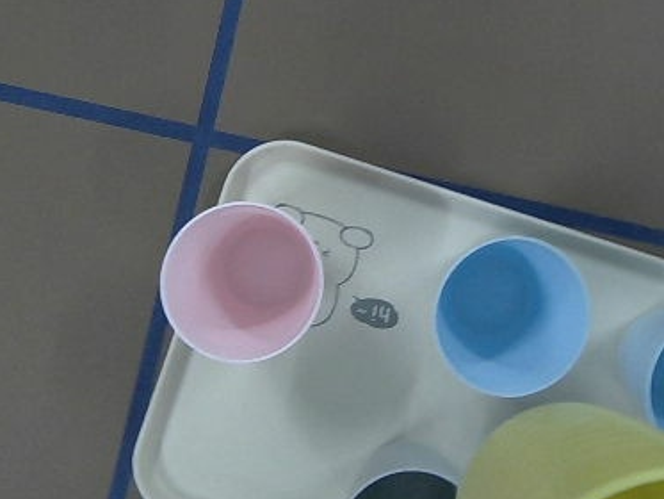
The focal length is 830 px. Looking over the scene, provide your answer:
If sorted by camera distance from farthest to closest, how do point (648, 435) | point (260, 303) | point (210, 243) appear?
point (260, 303), point (210, 243), point (648, 435)

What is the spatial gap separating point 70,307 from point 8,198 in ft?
0.233

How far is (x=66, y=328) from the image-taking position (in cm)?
49.3

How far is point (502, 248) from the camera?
0.454 meters

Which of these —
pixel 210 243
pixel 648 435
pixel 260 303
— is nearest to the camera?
pixel 648 435

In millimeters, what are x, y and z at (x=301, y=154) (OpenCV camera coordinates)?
(-17, -54, 470)

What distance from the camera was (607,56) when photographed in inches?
18.38

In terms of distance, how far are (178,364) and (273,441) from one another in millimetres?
70

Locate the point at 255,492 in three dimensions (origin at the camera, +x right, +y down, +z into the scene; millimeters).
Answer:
(-43, 139, 492)

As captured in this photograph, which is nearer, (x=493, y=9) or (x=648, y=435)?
(x=648, y=435)

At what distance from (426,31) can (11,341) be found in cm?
29.6

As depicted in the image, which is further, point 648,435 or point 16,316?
point 16,316

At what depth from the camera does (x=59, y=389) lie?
19.49 inches

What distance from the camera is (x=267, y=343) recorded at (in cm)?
42.7

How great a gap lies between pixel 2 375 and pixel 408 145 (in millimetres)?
266

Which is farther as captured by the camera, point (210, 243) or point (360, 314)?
point (360, 314)

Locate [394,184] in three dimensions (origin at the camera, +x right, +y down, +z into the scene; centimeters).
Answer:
(3.6, -3.7, 47.0)

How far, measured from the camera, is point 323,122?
0.478 m

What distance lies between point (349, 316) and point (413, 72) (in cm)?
14.6

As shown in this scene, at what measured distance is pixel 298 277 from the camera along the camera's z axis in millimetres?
478

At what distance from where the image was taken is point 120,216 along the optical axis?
0.487 meters

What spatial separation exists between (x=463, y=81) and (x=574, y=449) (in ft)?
1.014

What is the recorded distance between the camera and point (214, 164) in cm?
48.2
